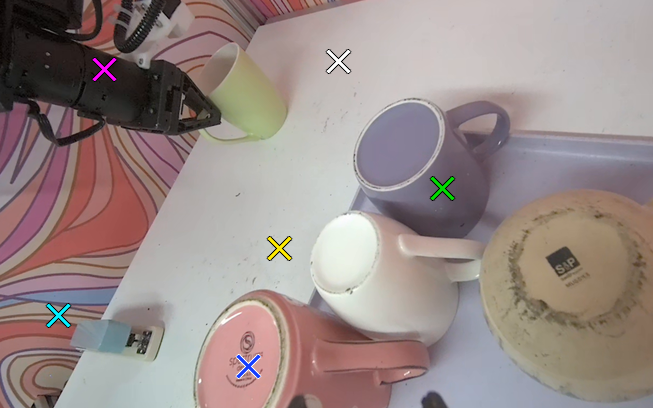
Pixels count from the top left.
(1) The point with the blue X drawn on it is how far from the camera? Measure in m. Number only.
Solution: 0.218
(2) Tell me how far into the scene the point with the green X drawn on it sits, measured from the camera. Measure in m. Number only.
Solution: 0.242
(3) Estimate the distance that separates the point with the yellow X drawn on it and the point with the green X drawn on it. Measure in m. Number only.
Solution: 0.228
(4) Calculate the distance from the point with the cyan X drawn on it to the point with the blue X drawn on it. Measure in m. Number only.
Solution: 0.562
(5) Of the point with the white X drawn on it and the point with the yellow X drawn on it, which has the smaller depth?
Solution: point with the yellow X drawn on it
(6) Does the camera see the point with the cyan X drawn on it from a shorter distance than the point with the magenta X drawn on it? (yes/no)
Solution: No.
